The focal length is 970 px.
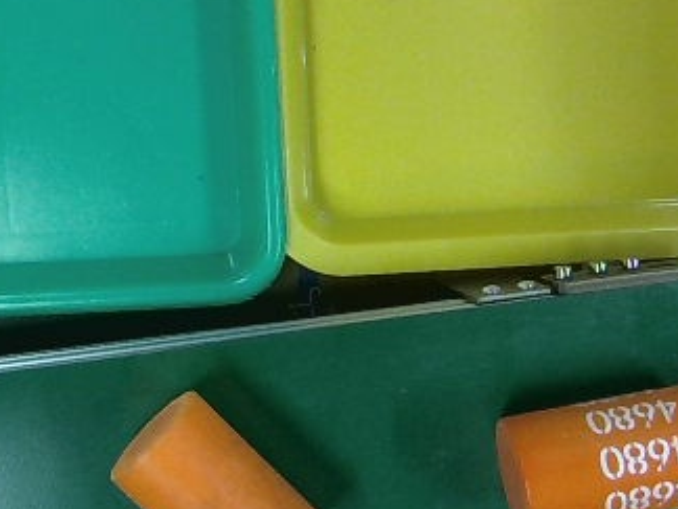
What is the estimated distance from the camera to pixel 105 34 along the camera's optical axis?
43.6 centimetres

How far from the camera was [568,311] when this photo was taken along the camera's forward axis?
41.1cm

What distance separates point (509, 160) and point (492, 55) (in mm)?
50

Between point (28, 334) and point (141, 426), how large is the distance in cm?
8.8

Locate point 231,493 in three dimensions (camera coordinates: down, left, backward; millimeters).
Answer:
(94, 43, -380)

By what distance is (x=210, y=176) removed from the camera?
445 mm

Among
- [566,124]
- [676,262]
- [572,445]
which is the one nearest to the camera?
[572,445]

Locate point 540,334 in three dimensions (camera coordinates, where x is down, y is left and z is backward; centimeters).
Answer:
(3.3, -8.4, -41.0)

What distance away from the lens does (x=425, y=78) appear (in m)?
0.46

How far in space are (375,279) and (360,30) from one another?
0.384 feet

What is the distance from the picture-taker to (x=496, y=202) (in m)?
0.47

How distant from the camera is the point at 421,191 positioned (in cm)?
46.1

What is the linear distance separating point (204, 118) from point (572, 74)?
0.17 m

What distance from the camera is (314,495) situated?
408 mm

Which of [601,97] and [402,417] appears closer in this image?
[402,417]

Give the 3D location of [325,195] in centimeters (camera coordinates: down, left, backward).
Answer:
(-2.8, 0.7, -45.4)

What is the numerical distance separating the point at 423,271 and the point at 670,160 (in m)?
0.13

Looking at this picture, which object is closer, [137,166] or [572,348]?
[572,348]

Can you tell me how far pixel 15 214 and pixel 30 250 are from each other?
0.70 inches

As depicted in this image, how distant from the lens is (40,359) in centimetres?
39.0

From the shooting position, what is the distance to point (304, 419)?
40.4cm

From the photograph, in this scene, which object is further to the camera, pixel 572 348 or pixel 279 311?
pixel 279 311

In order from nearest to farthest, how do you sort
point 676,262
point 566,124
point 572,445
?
point 572,445 → point 676,262 → point 566,124
